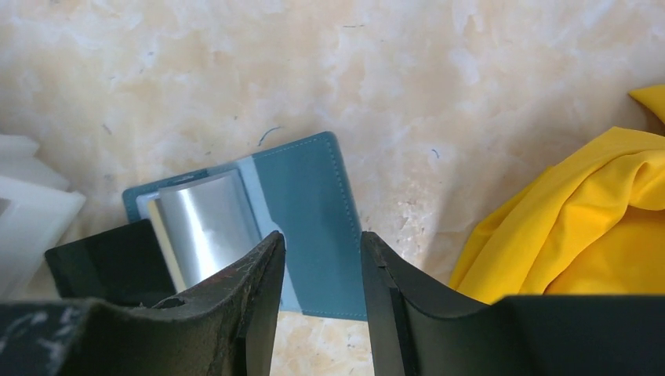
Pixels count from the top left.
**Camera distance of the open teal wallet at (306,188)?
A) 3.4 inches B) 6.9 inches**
B

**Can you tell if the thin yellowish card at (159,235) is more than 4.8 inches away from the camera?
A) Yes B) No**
A

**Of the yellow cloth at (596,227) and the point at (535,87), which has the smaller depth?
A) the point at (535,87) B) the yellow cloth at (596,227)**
B

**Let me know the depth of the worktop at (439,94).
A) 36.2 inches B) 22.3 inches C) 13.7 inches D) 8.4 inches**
D

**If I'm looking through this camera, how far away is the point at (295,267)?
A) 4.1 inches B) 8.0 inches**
B

